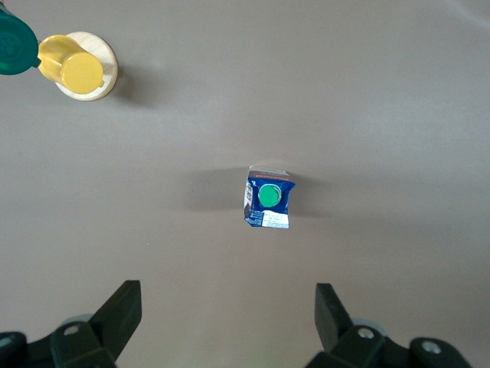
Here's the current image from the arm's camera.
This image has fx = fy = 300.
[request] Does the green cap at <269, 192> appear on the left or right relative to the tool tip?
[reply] Right.
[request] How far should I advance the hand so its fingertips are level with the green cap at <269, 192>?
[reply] About 0.264 metres, forward only.
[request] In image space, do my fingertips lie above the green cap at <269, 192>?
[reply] No.
